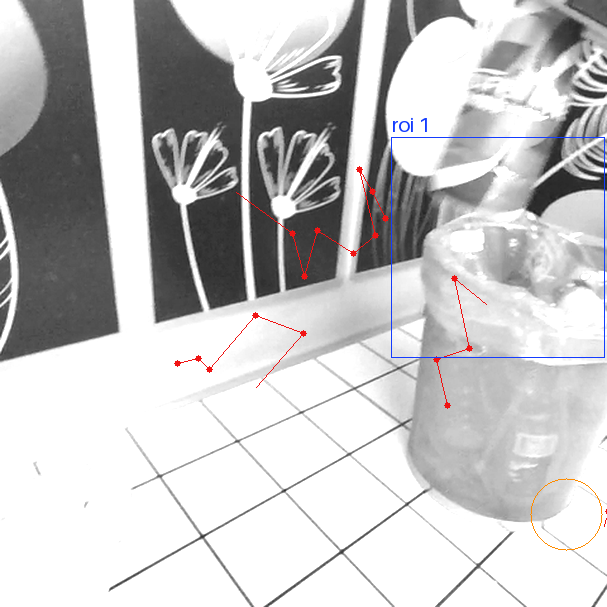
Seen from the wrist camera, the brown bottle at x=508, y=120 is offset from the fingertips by 2.9 inches to the right.
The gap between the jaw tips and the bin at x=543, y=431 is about 17.1 inches.
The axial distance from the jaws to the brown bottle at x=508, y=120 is 8.7 inches.
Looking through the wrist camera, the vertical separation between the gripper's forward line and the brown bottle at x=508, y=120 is 1.7 inches up.
